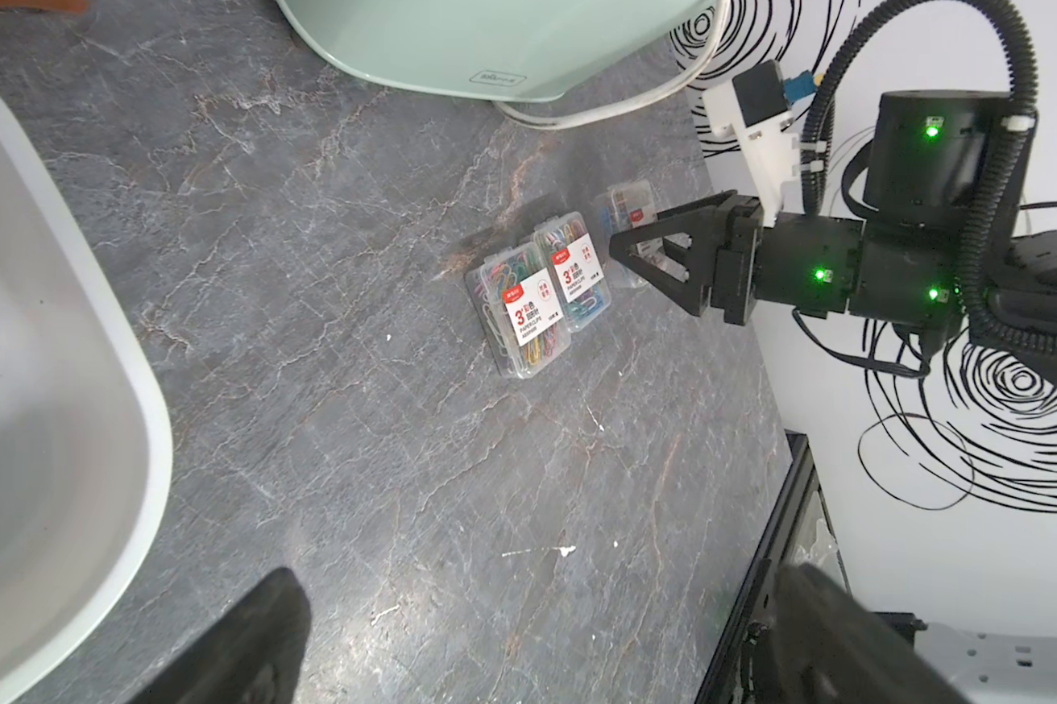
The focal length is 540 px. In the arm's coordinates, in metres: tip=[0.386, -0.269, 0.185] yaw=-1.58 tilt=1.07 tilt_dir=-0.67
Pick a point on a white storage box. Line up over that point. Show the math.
White storage box: pixel (106, 313)
Going straight down, the gripper lands at: (200, 521)
Error right in the image ≈ -0.053 m
Error up in the image ≈ 0.057 m
Image right, in the arm's axes = (cos(yaw), sin(yaw)) = (cos(-1.58), sin(-1.58)) = (-0.009, -1.000)
Image up, in the arm's axes = (-sin(yaw), cos(yaw)) = (1.000, -0.009)
Move = error right · image right + error up · image up = -0.053 · (-0.009, -1.000) + 0.057 · (1.000, -0.009) = (0.057, 0.052) m
Goal = tip + move = (0.386, -0.269) + (0.057, 0.052) = (0.443, -0.217) m
Distance to move = √(0.057² + 0.052²) = 0.077 m
Already lined up (within 0.02 m)? 0.077 ≥ 0.02, so no
